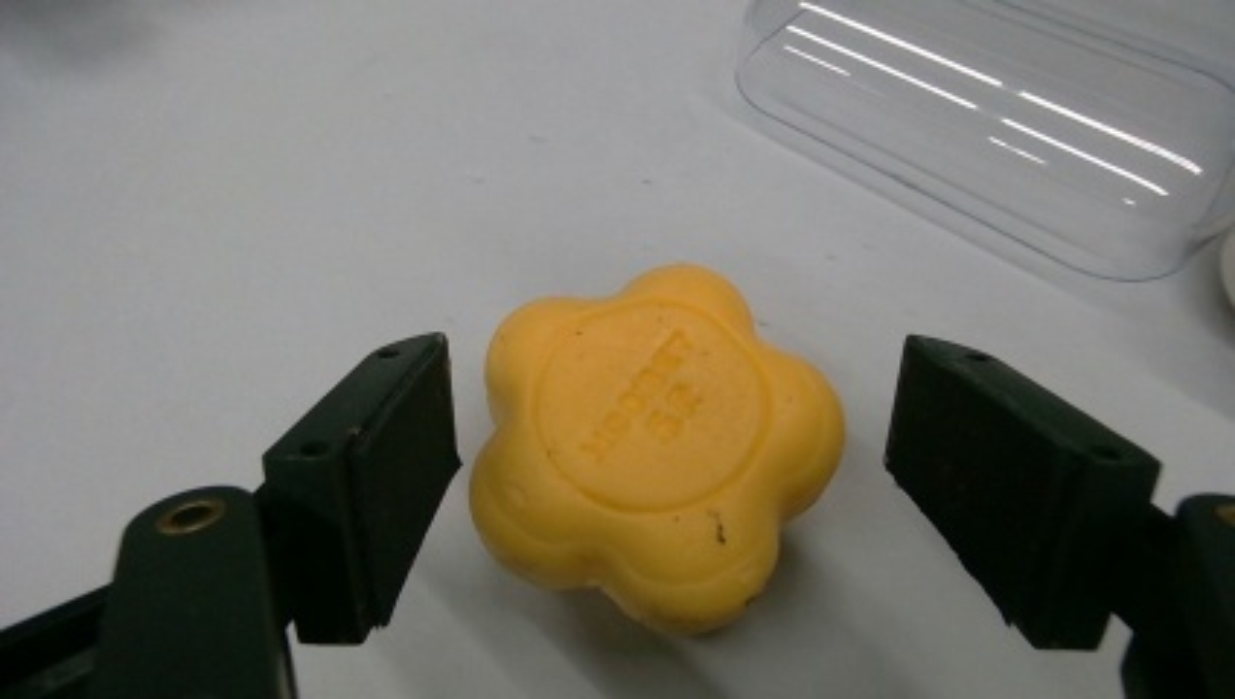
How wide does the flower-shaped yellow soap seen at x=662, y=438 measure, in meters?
~0.058 m
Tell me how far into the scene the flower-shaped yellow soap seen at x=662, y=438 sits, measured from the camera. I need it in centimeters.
~9.9 cm
